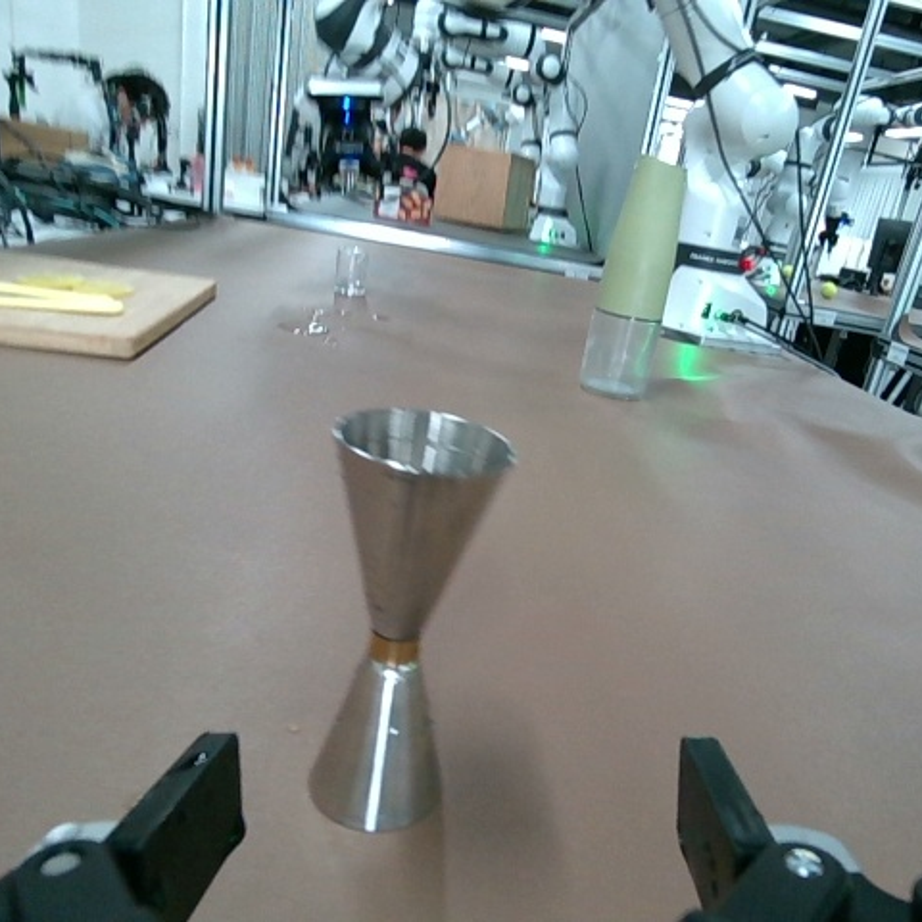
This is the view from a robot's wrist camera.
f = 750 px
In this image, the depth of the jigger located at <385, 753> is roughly 22.5 cm.
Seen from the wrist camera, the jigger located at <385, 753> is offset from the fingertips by 2.8 cm to the left.
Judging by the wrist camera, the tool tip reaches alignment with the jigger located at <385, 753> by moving down.
